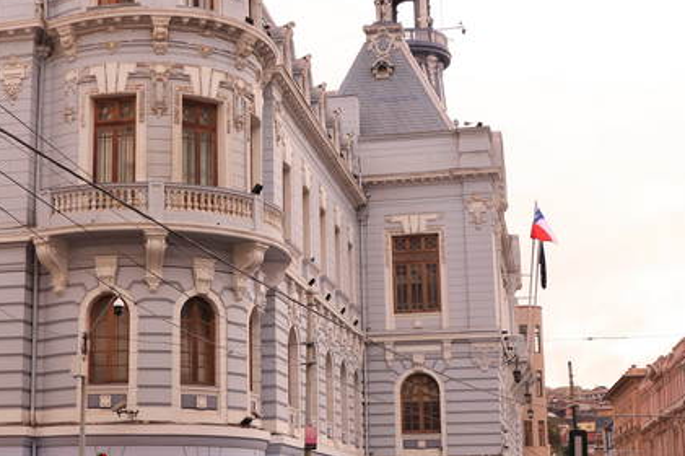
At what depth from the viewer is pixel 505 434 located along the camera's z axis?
167ft

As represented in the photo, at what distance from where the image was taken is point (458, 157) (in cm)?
5064

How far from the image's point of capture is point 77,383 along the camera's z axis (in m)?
30.2

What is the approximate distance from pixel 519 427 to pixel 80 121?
4160cm

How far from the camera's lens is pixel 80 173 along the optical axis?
103 ft

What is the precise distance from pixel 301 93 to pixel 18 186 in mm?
11349

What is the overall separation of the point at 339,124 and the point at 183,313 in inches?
721

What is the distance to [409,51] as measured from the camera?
55868 mm

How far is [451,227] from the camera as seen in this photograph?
165 ft

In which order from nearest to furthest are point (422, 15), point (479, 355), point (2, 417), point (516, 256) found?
point (2, 417), point (479, 355), point (422, 15), point (516, 256)

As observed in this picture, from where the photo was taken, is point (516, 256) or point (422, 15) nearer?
point (422, 15)

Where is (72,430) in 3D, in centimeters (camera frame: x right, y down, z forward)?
(-664, 500, 3000)

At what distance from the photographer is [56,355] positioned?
30876 millimetres

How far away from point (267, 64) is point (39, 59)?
6416 millimetres

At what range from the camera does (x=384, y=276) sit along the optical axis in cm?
5027

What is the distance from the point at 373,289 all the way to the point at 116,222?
2146cm

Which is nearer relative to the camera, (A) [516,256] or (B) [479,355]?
(B) [479,355]

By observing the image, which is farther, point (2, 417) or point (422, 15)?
point (422, 15)

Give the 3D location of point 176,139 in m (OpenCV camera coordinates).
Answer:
(-4.25, -2.28, 31.39)

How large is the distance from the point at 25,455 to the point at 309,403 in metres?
11.2

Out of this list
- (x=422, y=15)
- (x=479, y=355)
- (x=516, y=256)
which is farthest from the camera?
(x=516, y=256)

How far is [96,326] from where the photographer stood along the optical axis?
30.8 metres

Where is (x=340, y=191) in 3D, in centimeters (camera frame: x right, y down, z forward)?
(-7, -141, 4752)
